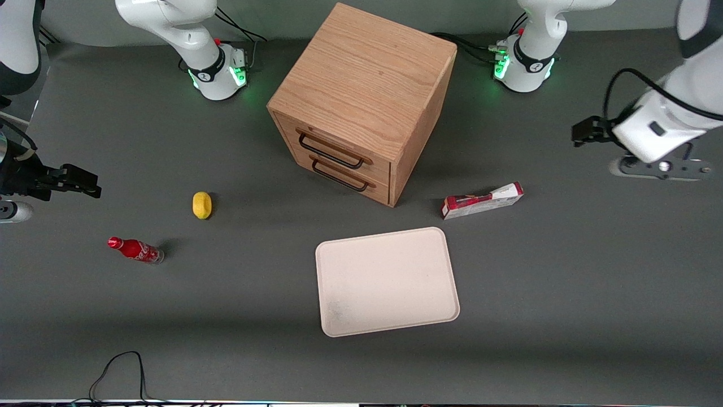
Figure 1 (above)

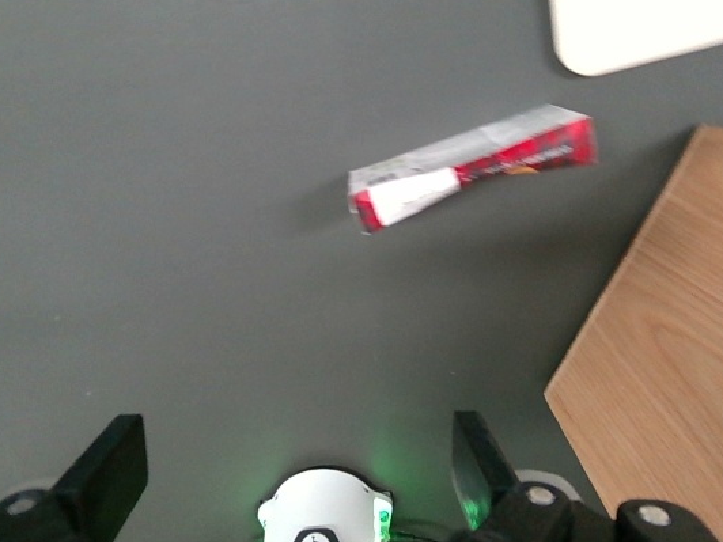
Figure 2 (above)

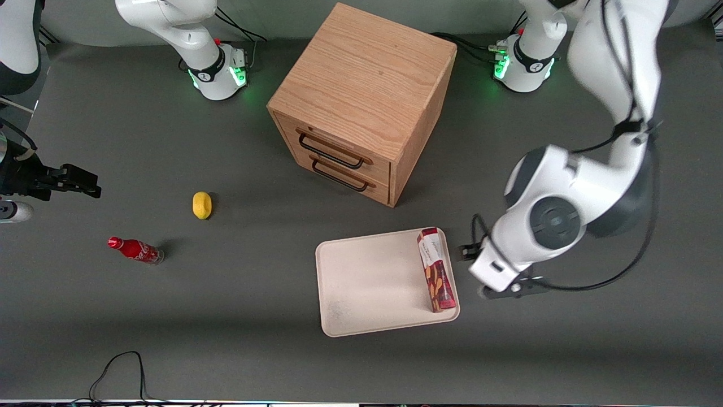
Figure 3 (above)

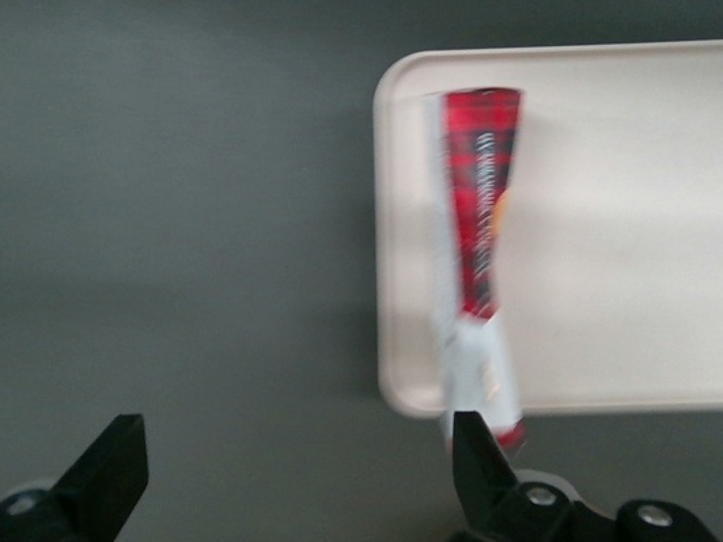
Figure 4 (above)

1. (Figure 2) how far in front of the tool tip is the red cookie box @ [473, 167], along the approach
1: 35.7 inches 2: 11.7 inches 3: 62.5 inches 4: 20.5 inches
2
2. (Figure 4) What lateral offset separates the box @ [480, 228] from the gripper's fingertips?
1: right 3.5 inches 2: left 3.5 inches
1
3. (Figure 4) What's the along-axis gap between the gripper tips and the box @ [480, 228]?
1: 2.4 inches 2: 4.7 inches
2
